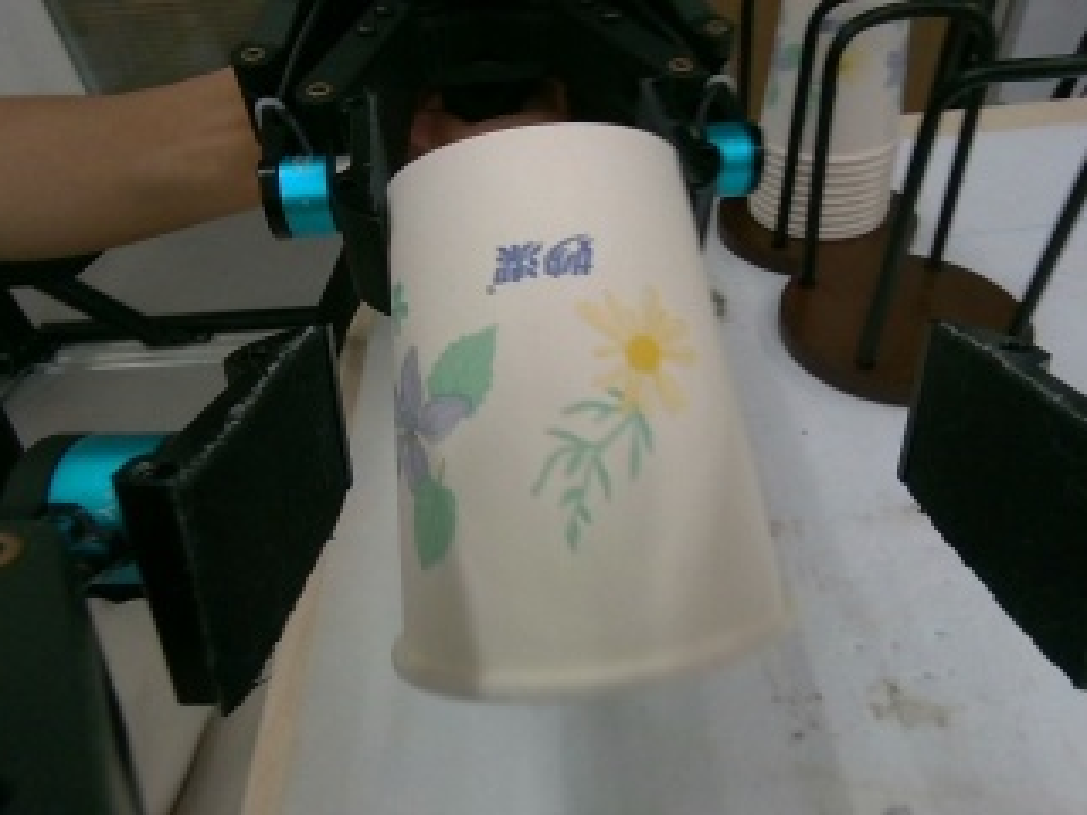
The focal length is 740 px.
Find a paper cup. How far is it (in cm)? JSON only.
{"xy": [589, 558], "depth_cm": 10.1}
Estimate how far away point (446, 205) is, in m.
0.115
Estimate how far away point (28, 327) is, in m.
1.743
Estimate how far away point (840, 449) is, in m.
0.285
